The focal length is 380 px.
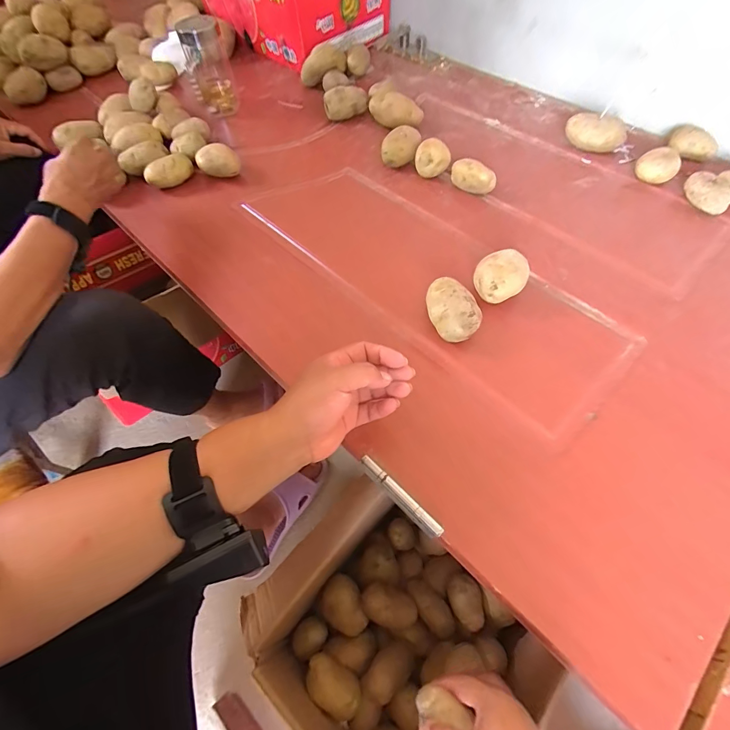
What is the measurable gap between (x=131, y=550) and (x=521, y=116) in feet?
2.935

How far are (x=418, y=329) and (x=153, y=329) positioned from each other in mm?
338

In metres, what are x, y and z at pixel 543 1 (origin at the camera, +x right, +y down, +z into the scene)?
(0.324, -0.659, 0.697)

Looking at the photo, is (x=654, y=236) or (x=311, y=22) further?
(x=311, y=22)

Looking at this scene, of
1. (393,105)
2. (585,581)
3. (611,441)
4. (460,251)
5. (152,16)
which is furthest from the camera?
(152,16)

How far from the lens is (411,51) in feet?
2.846

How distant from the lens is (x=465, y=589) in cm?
57.0

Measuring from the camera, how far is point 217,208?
0.627 meters

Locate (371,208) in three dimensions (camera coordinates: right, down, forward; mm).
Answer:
(11, -256, 630)

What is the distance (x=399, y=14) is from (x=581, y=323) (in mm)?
875

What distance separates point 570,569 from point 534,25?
91.8 cm

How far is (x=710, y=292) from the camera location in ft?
1.636

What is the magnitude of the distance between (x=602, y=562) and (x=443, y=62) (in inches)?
38.27

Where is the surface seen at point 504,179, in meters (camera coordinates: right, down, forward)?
(0.230, -0.305, 0.633)

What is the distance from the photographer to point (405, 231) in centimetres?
59.6

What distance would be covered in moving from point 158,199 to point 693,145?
0.869m

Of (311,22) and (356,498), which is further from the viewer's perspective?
(311,22)

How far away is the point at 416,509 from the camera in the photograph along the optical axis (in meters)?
0.368

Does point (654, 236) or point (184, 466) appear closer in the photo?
point (184, 466)

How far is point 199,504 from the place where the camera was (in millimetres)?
282

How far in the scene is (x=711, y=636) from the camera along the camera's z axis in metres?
0.317

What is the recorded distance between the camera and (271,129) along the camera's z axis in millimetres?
751

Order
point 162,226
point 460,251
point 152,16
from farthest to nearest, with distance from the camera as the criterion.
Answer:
point 152,16 → point 162,226 → point 460,251
